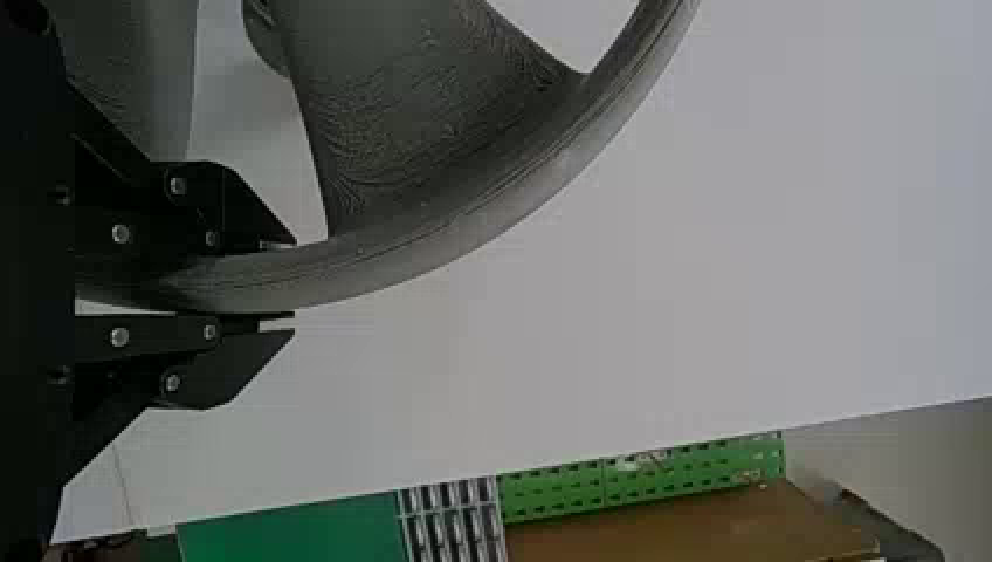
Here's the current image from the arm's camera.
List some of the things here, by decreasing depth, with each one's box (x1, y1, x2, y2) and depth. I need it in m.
- green perforated panel: [498, 433, 786, 525]; 1.309 m
- green board: [178, 494, 405, 562]; 0.828 m

